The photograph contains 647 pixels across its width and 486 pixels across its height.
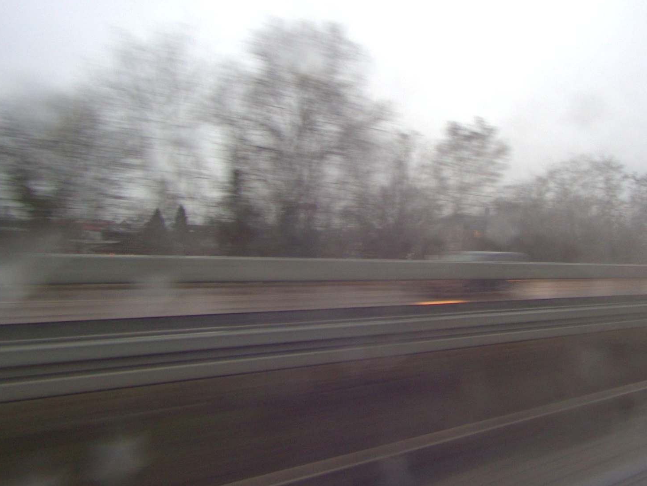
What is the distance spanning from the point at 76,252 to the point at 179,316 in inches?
640

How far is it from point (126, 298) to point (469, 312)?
346 cm

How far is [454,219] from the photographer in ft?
90.5

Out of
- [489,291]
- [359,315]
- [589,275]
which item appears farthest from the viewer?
[589,275]

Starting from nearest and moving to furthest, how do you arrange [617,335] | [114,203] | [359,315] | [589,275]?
[359,315]
[589,275]
[617,335]
[114,203]

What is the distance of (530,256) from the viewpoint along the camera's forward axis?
16.5 feet

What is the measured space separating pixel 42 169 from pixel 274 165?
8816mm

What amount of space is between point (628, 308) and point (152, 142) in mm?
20716

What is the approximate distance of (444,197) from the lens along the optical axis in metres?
27.5

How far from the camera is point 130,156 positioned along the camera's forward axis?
2393cm

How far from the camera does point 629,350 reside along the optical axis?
19.3ft

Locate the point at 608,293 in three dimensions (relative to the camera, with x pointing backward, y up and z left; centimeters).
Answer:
(-671, -78, -466)

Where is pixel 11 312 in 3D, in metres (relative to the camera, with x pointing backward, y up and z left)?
(-2.85, -0.41, 1.89)

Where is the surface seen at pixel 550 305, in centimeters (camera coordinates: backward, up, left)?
(-562, -81, -307)

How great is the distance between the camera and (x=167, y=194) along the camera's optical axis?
20.5 metres

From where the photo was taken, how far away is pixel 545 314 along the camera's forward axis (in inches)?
187

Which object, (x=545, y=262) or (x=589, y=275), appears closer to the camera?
(x=545, y=262)

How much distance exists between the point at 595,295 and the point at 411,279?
4.17 meters

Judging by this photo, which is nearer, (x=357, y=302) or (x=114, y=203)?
(x=357, y=302)

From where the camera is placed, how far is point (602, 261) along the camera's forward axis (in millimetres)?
5853

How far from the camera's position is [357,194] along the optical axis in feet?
91.4

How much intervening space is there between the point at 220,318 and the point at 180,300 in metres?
0.62

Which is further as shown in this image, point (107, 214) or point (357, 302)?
point (107, 214)
